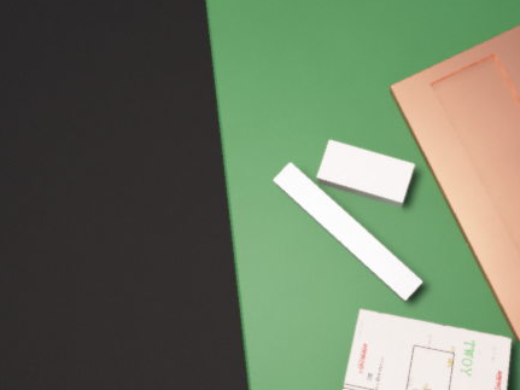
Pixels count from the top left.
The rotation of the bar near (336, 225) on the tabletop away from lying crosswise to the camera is 45 deg.
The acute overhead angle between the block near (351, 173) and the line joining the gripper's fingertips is 19 deg.
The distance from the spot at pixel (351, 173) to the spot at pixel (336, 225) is 3 cm.
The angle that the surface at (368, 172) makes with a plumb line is 90 deg.
